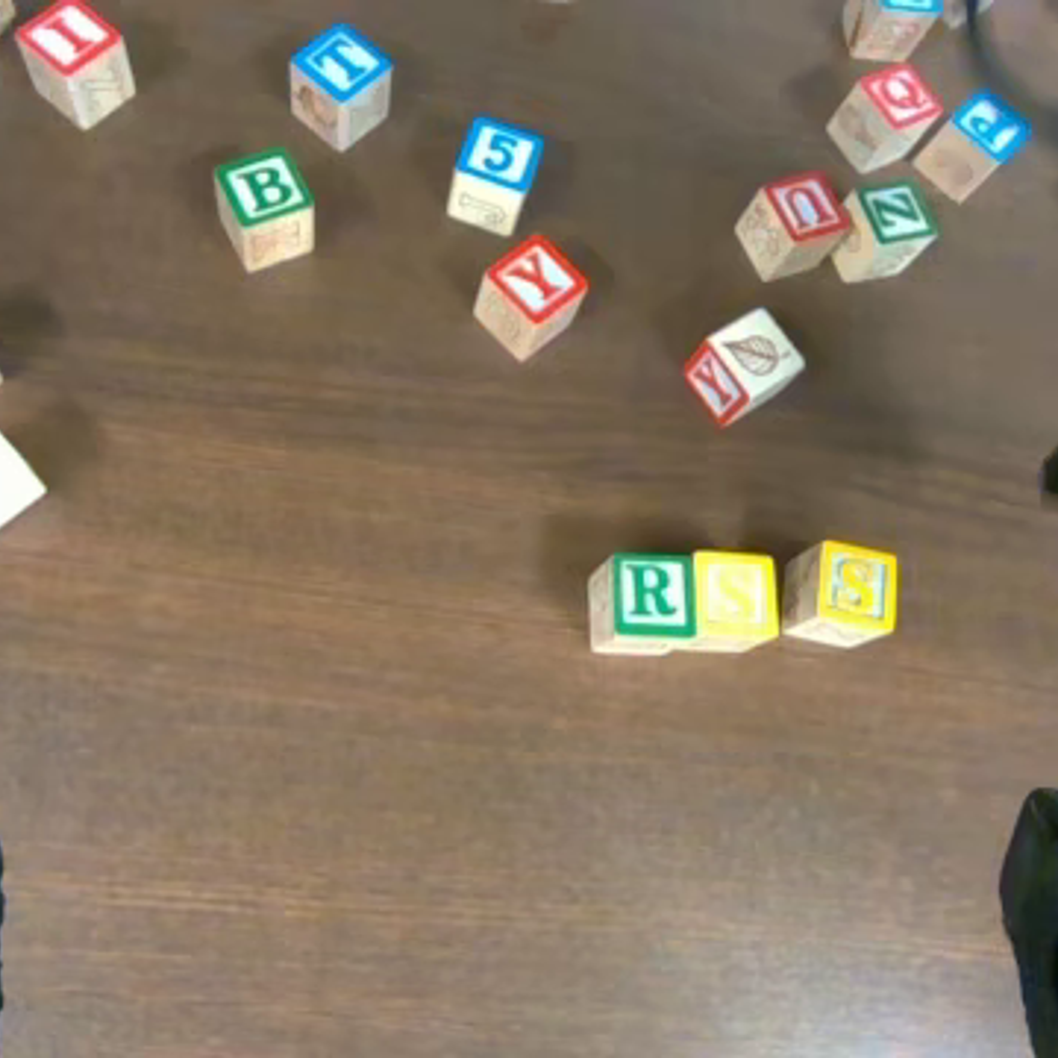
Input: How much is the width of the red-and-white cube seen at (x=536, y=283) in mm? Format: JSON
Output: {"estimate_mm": 41}
